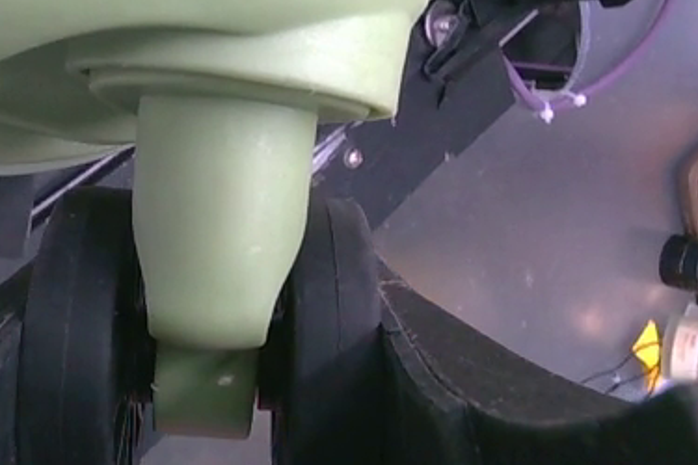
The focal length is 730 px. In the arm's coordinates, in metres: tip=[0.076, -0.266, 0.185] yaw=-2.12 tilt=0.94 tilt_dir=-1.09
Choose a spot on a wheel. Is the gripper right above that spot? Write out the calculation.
Wheel: at (86, 352)
Going straight down, the gripper lands at: (5, 176)
Gap right in the picture ≈ -0.043 m (as if seen from straight overhead; perspective puts the point's pixel right of the landing spot)
Gap up in the picture ≈ -0.001 m
Picture right, in the arm's axes = (cos(yaw), sin(yaw)) = (cos(-2.12), sin(-2.12)) = (-0.522, -0.853)
Picture up, in the arm's axes = (-sin(yaw), cos(yaw)) = (0.853, -0.522)
Move = gap right × picture right + gap up × picture up = -0.043 × (-0.522, -0.853) + (-0.001) × (0.853, -0.522) = (0.022, 0.037) m
Goal = tip + move = (0.076, -0.266) + (0.022, 0.037) = (0.098, -0.229) m
Distance to move = √(0.022² + 0.037²) = 0.043 m
Lined up (within 0.02 m)? 0.043 ≥ 0.02, so no
